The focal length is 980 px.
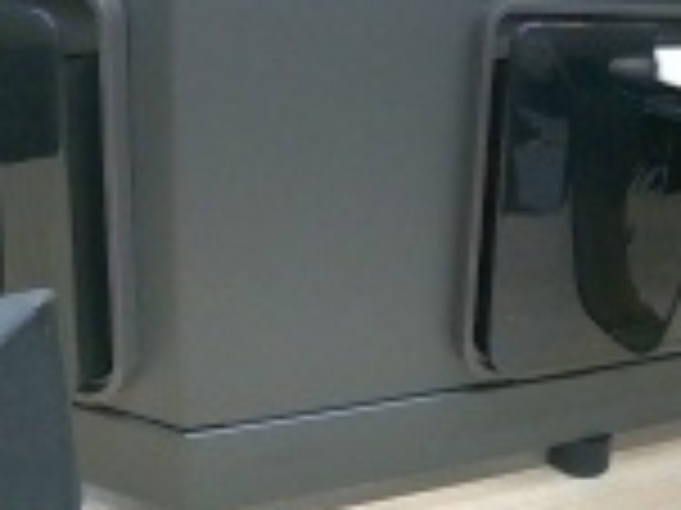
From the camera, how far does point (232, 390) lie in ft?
0.64

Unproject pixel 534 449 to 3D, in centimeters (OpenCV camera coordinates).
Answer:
(4.7, 4.6, 23.2)

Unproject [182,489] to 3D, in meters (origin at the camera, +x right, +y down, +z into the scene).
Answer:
(-0.031, 0.047, 0.201)

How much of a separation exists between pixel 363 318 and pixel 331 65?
0.172ft

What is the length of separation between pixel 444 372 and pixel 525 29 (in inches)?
2.98

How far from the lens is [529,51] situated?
185 millimetres

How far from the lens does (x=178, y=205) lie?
0.18 m

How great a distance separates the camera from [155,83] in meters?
0.17

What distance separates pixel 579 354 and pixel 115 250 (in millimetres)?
103

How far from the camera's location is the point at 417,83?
18.6 centimetres

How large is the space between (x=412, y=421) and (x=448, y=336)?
0.02 meters

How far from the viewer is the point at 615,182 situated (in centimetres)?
19.6

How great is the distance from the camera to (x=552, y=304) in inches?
8.23

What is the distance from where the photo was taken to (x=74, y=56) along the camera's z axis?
6.73 inches

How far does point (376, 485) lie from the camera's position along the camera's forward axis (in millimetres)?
233

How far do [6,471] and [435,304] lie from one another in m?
0.13

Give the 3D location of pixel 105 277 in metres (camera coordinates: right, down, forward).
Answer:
(-0.043, 0.004, 0.188)

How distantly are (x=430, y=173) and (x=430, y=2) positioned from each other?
0.03m
